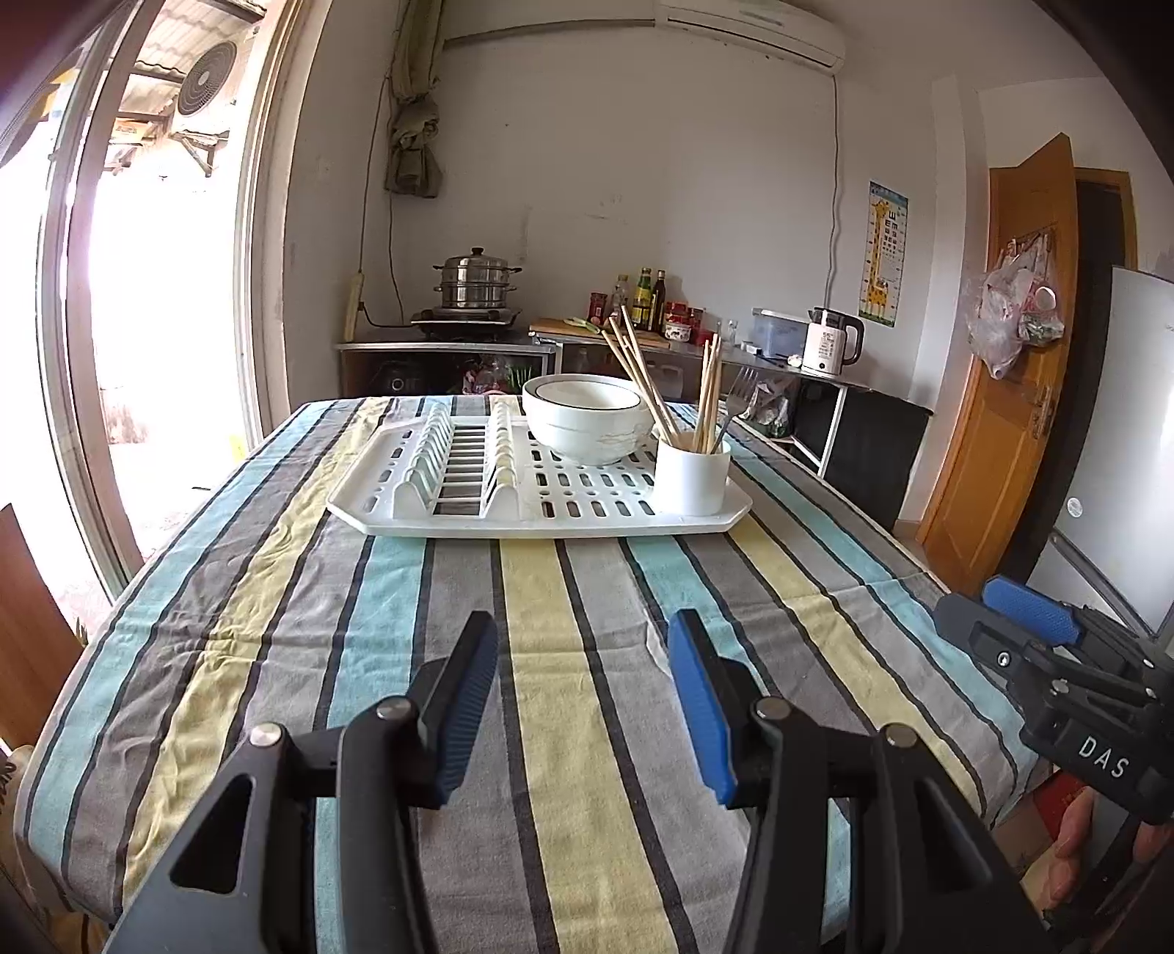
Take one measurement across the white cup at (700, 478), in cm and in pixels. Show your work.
True size ≈ 6.5 cm
Edges: (654, 475), (726, 481)
Size in the image = √((726 - 654)² + (481 - 475)²) = 72 px
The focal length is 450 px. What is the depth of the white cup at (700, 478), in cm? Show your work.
Distance = focal length × true size / size in the image = 450 × 6.5 / 72 = 40.6 cm
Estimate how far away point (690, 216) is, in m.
1.502
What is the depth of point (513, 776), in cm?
18.2
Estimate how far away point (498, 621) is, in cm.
27.5
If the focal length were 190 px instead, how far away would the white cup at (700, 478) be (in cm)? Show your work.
Distance = focal length × true size / size in the image = 190 × 6.5 / 72 = 17.2 cm
